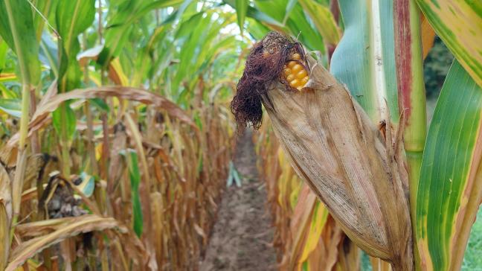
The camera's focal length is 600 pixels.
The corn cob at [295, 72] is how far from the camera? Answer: around 21.4 inches
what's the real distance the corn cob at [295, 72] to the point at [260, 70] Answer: around 1.2 inches
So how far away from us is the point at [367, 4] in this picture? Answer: around 23.4 inches
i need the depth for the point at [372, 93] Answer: around 22.4 inches
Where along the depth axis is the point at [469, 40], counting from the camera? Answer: around 19.9 inches
